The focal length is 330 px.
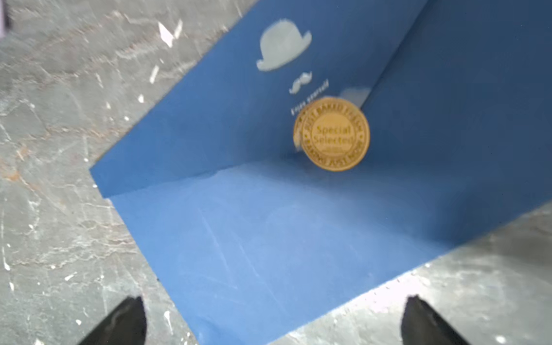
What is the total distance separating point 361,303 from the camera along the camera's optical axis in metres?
0.135

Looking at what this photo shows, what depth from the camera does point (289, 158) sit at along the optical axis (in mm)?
128

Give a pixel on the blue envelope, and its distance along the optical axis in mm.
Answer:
(485, 87), 99 mm

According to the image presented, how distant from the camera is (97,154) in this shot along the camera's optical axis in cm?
16.2

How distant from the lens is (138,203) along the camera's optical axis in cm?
15.7

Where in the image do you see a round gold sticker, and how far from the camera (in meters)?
[332, 133], 0.119 meters

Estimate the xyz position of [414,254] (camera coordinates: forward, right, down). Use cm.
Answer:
(12.2, 5.0, 2.7)

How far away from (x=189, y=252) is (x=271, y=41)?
3.73 inches

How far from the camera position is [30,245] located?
0.197 m

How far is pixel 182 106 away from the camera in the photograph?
137 mm

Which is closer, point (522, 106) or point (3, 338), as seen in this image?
point (522, 106)

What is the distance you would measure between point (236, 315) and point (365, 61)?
0.117 meters

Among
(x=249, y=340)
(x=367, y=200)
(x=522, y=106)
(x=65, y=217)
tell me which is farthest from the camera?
(x=65, y=217)

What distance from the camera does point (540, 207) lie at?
104 millimetres

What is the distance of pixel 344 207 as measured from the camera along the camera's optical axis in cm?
12.6

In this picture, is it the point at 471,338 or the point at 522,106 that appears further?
the point at 471,338

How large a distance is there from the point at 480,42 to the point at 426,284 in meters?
0.080

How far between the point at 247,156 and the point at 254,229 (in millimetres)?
29

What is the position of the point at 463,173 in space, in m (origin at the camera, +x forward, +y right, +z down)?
(0.108, 0.062, 0.000)
